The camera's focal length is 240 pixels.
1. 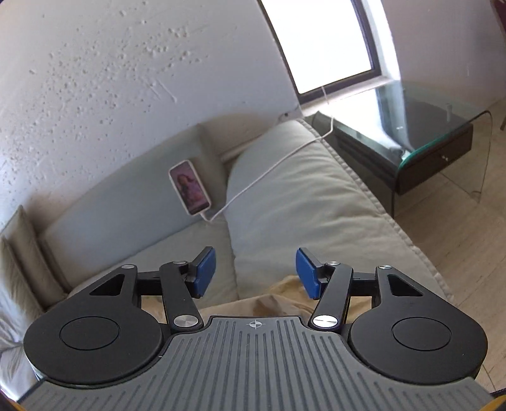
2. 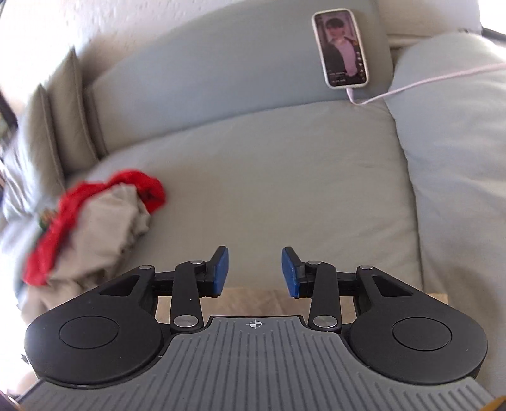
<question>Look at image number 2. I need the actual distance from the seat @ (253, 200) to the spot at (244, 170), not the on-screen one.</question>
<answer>64 mm</answer>
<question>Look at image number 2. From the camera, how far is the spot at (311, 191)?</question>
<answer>277 mm</answer>
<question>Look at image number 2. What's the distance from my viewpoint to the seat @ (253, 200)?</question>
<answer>297 mm</answer>
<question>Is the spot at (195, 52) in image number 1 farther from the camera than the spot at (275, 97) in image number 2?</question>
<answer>yes</answer>
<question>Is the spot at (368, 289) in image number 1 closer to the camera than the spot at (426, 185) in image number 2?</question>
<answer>yes</answer>
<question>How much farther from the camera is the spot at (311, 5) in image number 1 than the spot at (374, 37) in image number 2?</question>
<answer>375 mm</answer>
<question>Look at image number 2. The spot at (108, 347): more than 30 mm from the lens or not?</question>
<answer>yes</answer>
